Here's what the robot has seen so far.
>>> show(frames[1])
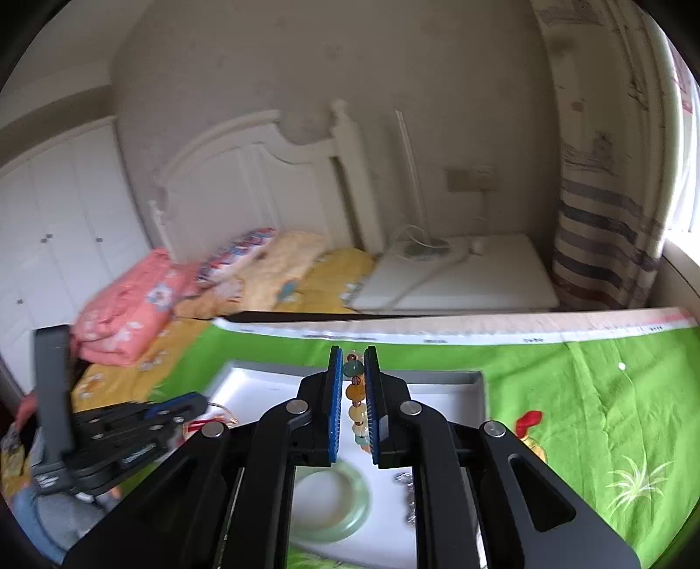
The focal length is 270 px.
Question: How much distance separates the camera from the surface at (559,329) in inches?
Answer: 9.6 inches

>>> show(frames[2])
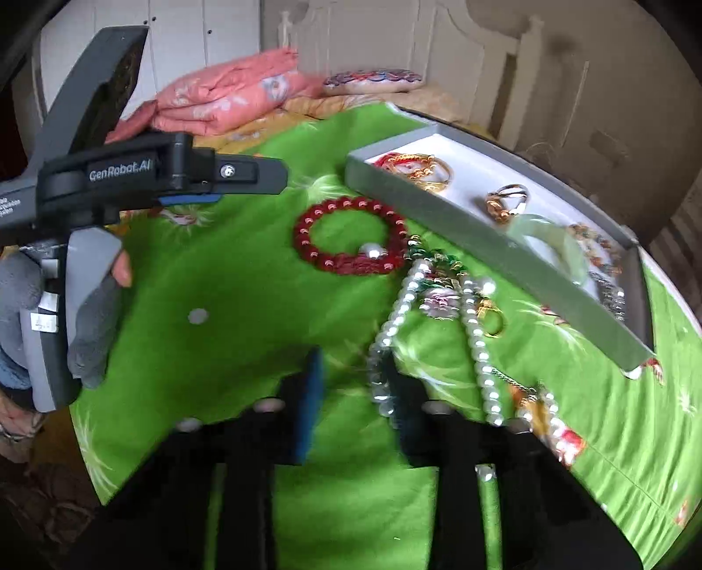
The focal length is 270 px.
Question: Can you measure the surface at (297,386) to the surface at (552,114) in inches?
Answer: 42.8 inches

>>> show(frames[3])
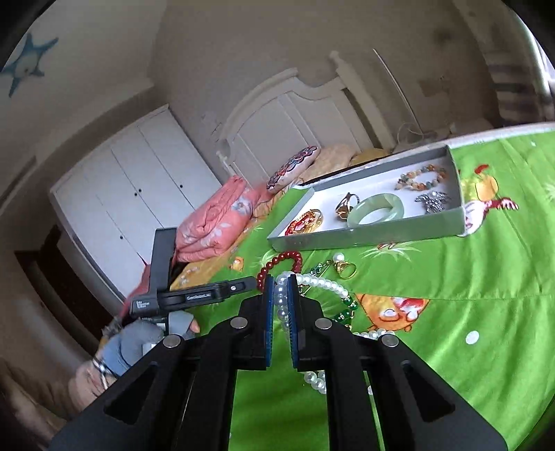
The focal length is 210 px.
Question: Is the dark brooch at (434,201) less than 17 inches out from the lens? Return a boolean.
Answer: True

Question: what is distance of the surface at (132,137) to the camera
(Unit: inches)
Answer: 70.1 inches

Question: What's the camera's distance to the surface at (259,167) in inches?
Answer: 67.9 inches

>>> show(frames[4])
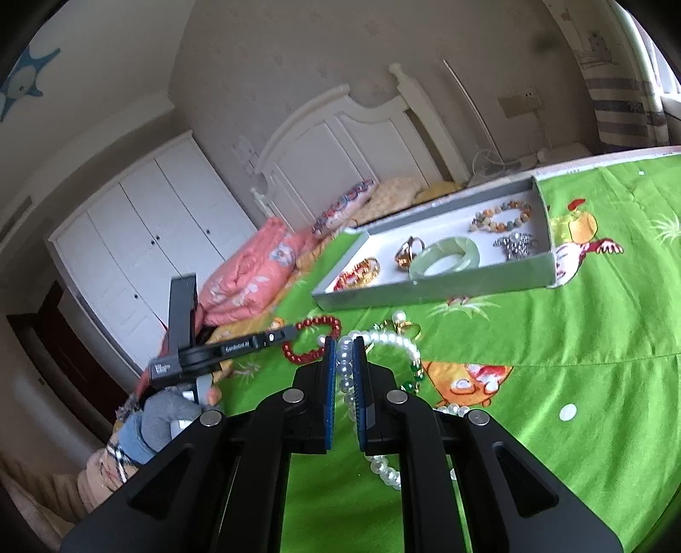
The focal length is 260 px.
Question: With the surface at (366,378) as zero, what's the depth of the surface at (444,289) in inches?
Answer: 5.5 inches

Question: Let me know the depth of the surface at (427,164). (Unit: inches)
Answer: 40.4 inches

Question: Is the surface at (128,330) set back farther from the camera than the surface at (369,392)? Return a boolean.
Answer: True

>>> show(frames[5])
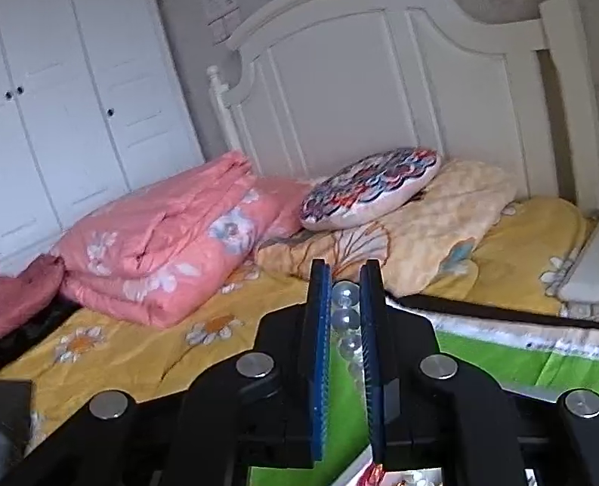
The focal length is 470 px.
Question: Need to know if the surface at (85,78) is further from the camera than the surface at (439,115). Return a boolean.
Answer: True

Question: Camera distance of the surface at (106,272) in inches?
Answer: 46.2 inches

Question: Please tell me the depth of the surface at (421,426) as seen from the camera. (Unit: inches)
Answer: 2.9 inches

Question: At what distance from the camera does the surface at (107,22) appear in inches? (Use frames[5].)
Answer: 76.8 inches

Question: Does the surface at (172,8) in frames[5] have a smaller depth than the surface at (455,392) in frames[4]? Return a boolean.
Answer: False

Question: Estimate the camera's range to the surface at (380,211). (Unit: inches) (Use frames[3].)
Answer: 10.6 inches

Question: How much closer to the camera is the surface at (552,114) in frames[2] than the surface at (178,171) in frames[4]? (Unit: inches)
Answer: 50.6 inches

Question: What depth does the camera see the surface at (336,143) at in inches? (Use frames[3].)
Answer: 44.7 inches

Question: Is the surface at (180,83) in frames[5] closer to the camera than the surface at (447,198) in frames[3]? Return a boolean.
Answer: False

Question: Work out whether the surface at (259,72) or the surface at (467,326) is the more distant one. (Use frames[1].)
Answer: The surface at (259,72)

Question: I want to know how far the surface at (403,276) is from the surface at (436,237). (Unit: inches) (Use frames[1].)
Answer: 10.8 inches

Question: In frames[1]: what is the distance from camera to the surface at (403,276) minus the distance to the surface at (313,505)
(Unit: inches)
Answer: 23.1 inches

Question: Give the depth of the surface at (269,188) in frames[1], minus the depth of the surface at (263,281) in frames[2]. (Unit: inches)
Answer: 34.4 inches

